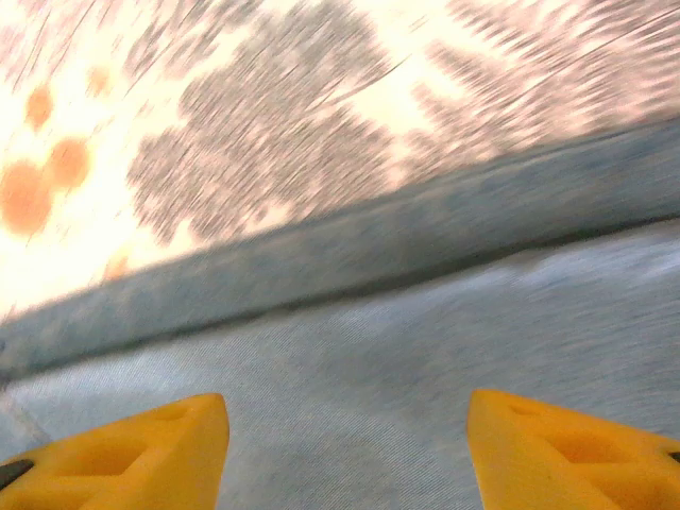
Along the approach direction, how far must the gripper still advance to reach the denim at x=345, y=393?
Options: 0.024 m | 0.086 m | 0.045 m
0.086 m
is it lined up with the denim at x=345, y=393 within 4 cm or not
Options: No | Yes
No
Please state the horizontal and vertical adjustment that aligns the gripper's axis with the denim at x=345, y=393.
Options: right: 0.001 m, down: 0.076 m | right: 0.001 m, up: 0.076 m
right: 0.001 m, down: 0.076 m
